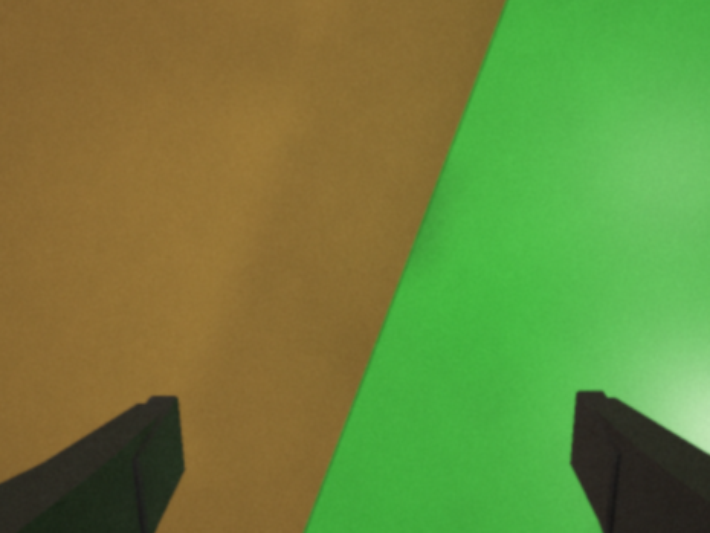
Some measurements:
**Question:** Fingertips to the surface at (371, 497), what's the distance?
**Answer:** It's 15.8 centimeters.

